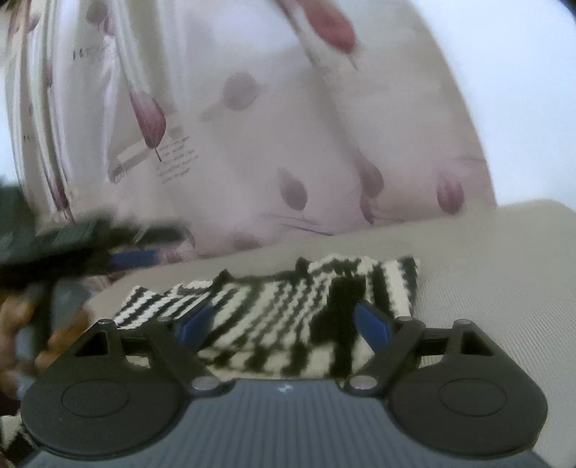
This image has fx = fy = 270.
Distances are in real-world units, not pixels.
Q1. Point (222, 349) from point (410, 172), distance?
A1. roughly 395 mm

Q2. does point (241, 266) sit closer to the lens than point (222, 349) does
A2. nope

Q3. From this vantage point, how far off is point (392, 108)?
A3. roughly 381 mm

